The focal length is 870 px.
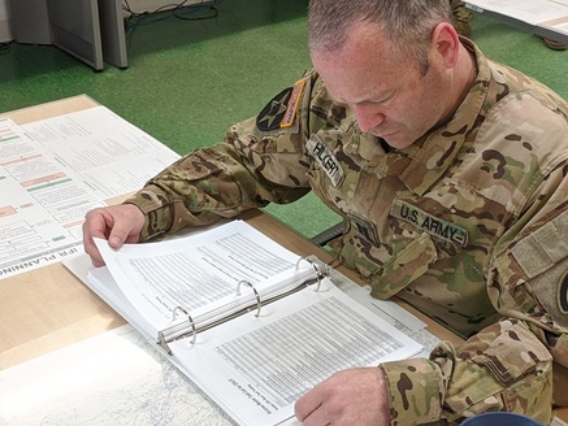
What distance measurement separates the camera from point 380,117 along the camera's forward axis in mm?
1196

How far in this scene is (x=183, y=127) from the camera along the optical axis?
352cm

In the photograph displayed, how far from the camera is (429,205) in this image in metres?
1.29

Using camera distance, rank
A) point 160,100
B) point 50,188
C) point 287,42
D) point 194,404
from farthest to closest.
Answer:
1. point 287,42
2. point 160,100
3. point 50,188
4. point 194,404

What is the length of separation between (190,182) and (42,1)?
10.4 ft

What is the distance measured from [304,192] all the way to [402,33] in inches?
22.1

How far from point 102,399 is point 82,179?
65cm

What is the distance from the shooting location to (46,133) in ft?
6.15

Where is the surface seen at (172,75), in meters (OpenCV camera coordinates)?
(-0.51, -0.63, 4.07)

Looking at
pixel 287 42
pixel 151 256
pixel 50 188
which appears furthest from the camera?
pixel 287 42

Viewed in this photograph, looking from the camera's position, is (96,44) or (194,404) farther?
(96,44)

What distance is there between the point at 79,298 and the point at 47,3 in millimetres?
3365

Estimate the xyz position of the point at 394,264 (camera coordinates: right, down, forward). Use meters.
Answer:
(0.17, 0.08, 1.31)

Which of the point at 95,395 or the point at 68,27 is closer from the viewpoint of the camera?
the point at 95,395

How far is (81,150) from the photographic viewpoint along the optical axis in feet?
5.91

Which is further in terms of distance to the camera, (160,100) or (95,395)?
(160,100)

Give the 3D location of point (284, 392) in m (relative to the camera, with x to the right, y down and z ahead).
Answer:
(0.00, 0.23, 1.11)

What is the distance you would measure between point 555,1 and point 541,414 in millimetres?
1972

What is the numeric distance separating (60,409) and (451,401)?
490 millimetres

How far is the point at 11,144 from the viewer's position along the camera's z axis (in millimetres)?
1823

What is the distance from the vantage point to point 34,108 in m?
2.02

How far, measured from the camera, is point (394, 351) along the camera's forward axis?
1.18 metres

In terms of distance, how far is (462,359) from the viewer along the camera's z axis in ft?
3.49
